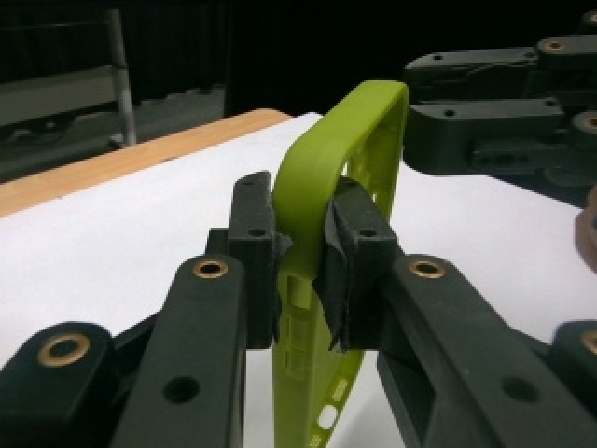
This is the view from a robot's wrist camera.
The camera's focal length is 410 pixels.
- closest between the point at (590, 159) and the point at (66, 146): point at (590, 159)
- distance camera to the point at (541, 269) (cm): 37
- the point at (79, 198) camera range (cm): 38
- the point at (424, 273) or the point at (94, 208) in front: point at (424, 273)
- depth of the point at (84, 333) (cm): 6
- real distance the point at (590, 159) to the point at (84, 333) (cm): 13
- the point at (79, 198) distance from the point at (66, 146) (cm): 177
